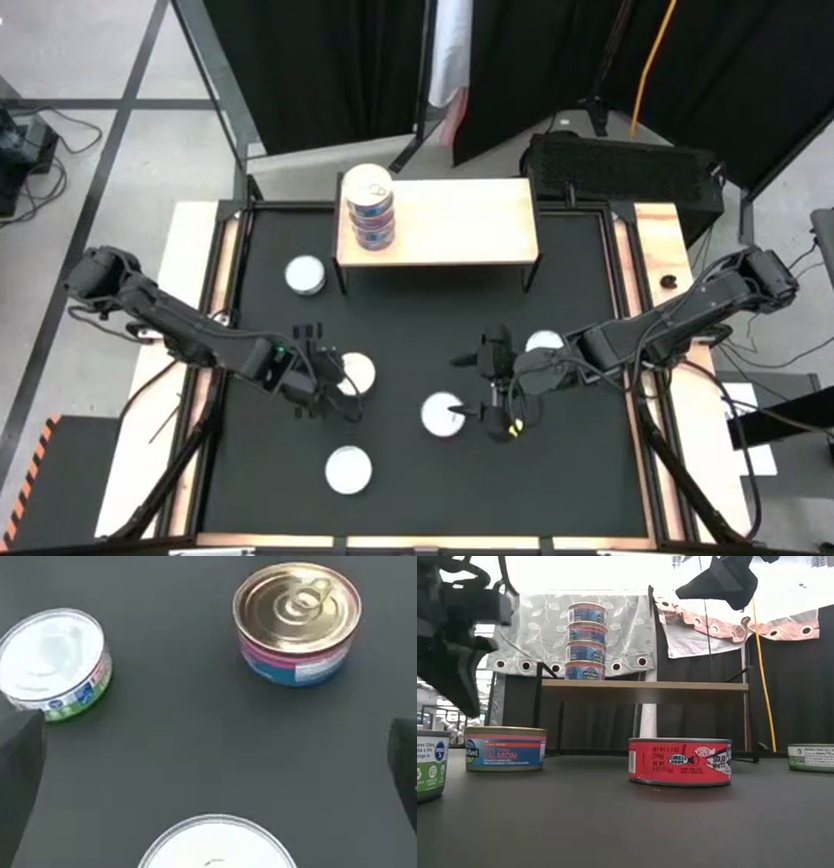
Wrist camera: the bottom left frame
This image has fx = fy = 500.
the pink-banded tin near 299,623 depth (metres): 0.332
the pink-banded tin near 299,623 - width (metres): 0.079
